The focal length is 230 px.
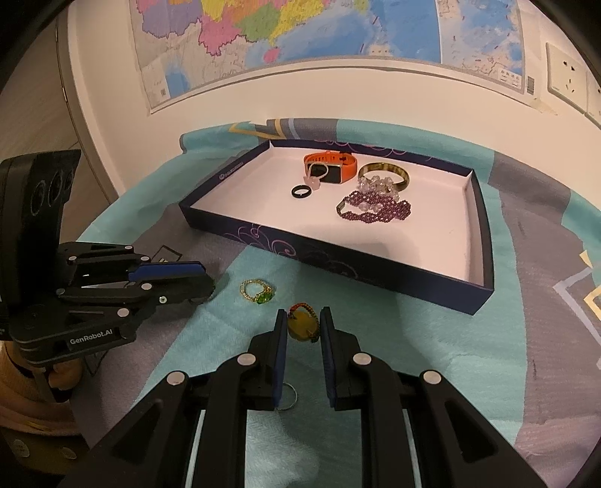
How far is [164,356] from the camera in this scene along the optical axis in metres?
0.14

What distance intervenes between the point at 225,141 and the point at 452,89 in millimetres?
454

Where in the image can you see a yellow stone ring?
(301, 327)

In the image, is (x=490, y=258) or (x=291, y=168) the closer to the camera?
(x=490, y=258)

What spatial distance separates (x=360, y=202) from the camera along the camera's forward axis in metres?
0.22

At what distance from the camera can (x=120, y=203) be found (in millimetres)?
353

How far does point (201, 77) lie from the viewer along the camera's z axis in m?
0.37

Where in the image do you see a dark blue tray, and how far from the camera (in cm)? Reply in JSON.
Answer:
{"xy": [376, 262], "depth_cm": 14.3}

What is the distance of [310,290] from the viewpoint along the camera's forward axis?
167mm

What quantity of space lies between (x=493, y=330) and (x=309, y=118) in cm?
40.0

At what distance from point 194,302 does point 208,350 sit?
4.4 cm

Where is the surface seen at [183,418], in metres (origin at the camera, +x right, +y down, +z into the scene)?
(-0.038, 0.050, 0.053)

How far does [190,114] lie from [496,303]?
0.69 meters

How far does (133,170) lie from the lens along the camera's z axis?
0.84 metres

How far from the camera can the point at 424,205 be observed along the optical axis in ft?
0.70

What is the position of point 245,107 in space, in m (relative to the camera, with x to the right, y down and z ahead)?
(-0.116, -0.316, 0.390)

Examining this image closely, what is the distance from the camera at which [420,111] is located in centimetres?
25.8

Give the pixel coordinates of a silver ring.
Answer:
[287, 398]

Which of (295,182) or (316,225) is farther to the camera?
(295,182)

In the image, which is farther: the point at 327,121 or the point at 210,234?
the point at 327,121
